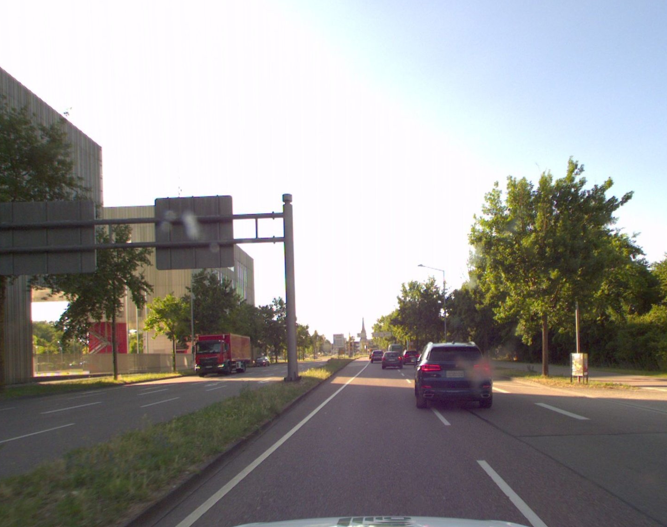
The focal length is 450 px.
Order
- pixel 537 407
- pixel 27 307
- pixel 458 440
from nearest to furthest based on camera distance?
pixel 458 440 < pixel 537 407 < pixel 27 307

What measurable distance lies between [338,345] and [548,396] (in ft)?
168

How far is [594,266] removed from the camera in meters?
17.4

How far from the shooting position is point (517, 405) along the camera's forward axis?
11.5 meters

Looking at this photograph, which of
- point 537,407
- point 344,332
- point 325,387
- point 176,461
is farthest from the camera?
point 344,332

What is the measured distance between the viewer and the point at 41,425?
10.8 m

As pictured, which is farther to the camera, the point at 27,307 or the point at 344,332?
the point at 344,332

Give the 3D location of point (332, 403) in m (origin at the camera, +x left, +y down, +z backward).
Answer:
(0.03, 4.06, -12.81)

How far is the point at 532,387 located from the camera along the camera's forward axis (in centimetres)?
1673

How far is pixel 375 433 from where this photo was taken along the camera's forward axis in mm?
7924

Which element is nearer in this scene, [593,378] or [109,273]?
[593,378]

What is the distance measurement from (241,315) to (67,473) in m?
56.1

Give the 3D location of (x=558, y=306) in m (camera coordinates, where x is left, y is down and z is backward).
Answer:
(-10.56, 1.95, -20.37)

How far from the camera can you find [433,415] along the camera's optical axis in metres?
9.95

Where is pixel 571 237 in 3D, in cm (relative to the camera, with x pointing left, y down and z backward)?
(-1012, -106, -1890)

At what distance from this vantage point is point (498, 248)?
19489mm

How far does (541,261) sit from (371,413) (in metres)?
11.7

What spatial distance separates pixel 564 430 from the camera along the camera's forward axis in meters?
7.75

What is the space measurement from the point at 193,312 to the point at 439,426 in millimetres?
44542

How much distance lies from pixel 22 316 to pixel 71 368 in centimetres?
648

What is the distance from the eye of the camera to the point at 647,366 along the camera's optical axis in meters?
24.1

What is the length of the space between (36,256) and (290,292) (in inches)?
421

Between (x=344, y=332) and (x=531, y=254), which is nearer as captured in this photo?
(x=531, y=254)
